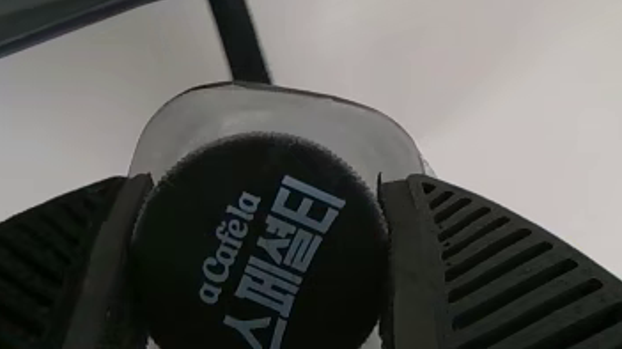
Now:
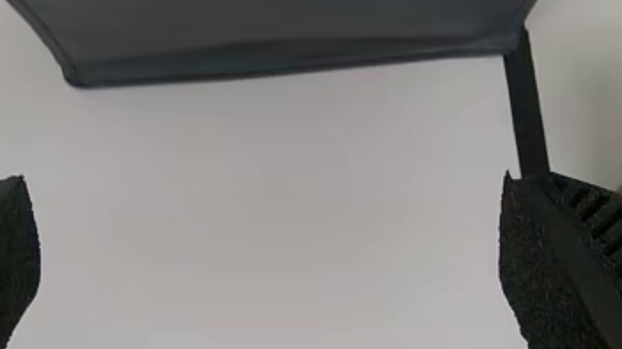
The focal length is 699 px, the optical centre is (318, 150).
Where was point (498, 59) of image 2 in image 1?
out of view
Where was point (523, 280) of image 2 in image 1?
on the gripper
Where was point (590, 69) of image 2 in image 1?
out of view
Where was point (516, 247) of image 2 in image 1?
on the gripper
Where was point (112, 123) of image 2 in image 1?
out of view
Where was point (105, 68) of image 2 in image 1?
out of view
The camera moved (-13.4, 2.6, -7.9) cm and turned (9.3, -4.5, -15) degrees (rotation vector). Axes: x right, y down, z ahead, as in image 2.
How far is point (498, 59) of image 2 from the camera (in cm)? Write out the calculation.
In image 1: out of view, so can't triangulate
Estimated depth ≈ 45.4 cm
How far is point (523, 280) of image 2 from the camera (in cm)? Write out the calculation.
In image 1: it moves with the camera, so can't triangulate
Estimated depth ≈ 10.5 cm
